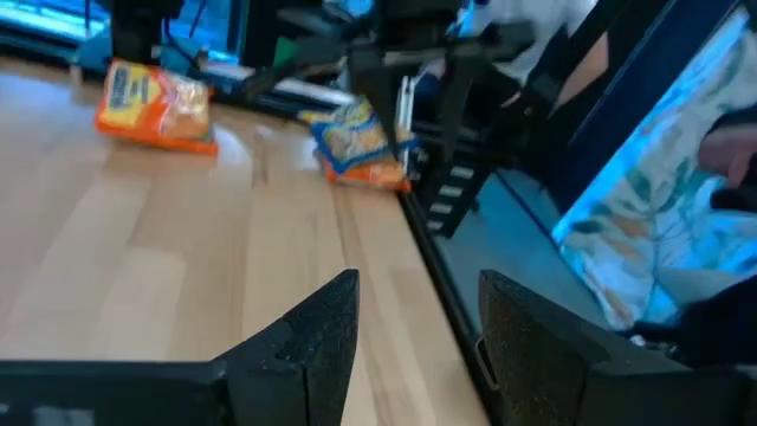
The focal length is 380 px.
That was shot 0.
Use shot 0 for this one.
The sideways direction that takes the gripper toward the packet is left.
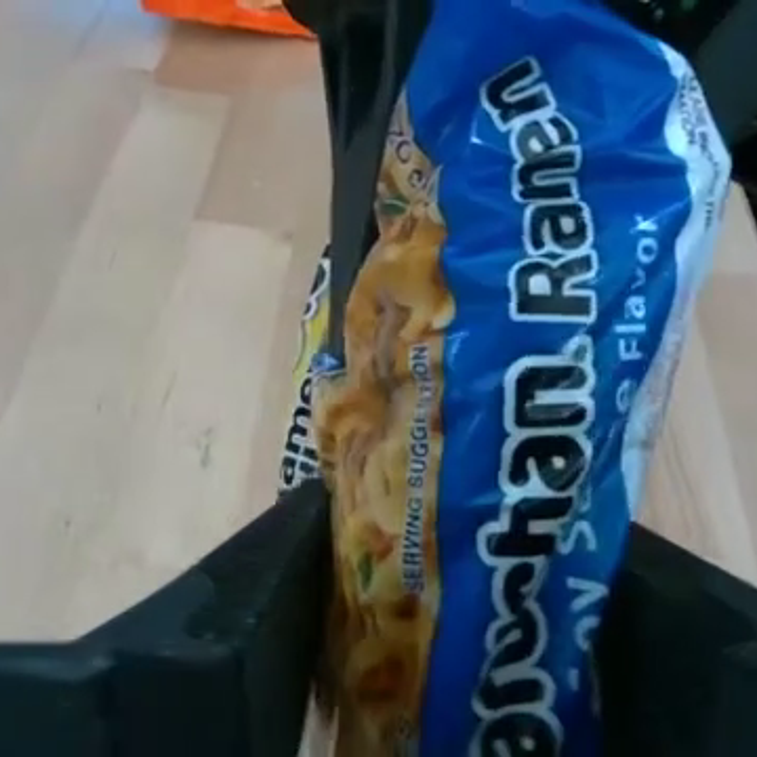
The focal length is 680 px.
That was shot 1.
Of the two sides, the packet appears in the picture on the right.
